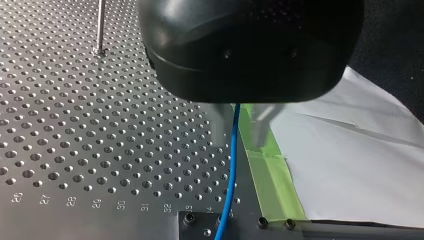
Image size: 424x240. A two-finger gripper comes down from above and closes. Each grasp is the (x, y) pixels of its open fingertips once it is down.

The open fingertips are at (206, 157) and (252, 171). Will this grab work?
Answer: Yes

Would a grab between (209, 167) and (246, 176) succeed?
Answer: Yes

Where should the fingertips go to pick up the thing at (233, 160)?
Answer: [[216, 162], [241, 168]]

